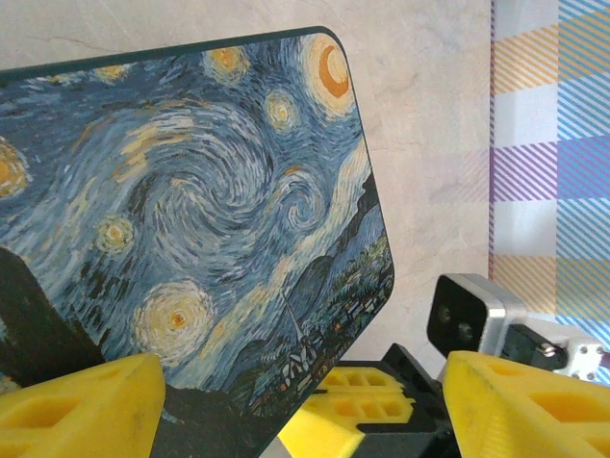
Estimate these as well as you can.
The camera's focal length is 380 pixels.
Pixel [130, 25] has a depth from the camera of 16.4 centimetres.
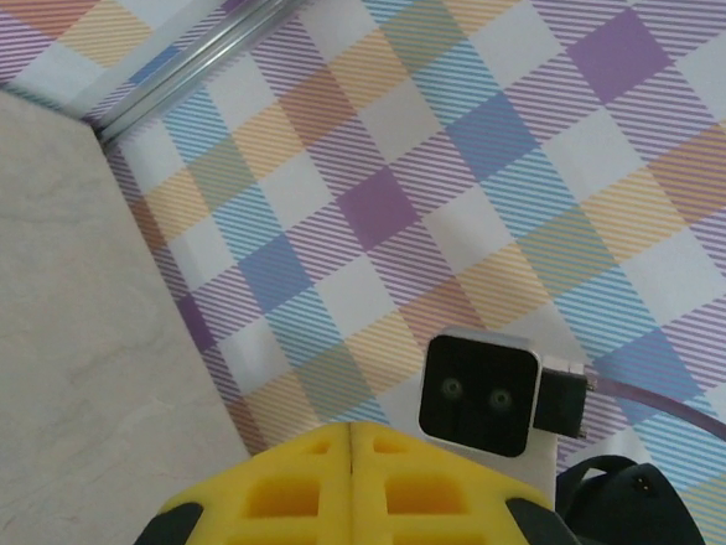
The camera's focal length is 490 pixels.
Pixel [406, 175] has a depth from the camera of 66.0 centimetres.
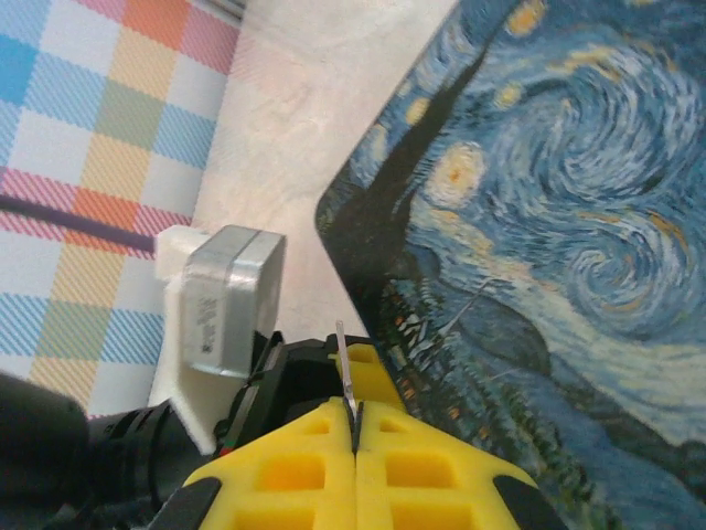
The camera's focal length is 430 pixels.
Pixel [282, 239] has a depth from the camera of 16.0 centimetres.
